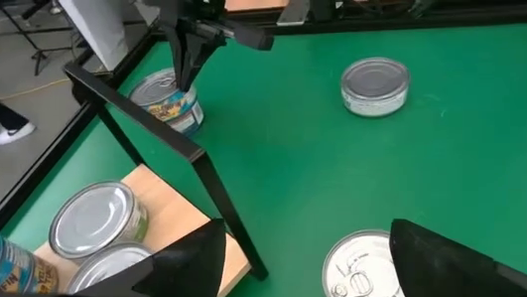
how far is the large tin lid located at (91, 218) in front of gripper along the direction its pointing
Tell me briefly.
About 17.7cm, forward only.
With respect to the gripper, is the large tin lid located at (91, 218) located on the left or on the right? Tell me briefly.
Confirmed: left.
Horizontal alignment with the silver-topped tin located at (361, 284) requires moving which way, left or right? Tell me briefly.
From what I can see, right.
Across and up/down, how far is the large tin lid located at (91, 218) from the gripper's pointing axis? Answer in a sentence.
Move 18.5cm left and 8.2cm down.
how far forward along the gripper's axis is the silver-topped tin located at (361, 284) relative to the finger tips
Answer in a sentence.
That'd be 12.3cm.
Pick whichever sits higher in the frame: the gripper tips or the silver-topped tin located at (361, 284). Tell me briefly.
The gripper tips are higher in the frame.
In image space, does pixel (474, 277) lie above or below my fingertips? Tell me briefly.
In the image, pixel (474, 277) is below the fingertips.
